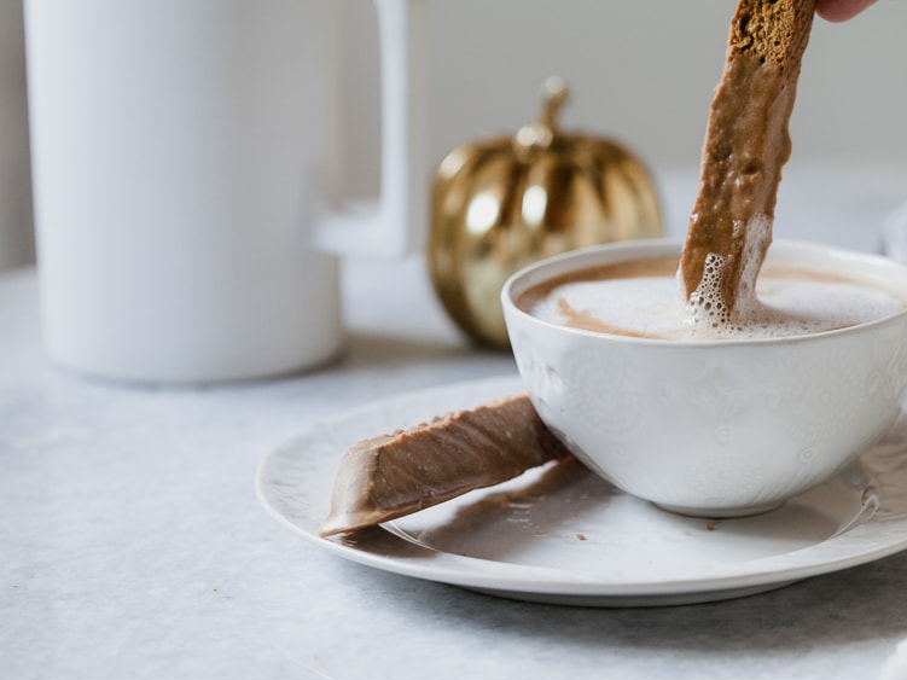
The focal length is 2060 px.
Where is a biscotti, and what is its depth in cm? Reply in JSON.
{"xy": [437, 461], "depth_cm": 49.4}
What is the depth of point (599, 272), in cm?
55.2
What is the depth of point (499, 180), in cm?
69.7
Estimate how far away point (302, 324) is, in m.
0.66
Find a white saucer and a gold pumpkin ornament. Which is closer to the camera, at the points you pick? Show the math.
White saucer: at (612, 523), depth ≈ 50.7 cm
Gold pumpkin ornament: at (529, 209), depth ≈ 68.5 cm
Compare the depths: 50.7 < 68.5
Answer: white saucer
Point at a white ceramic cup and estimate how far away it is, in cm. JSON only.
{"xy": [734, 385], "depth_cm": 46.9}
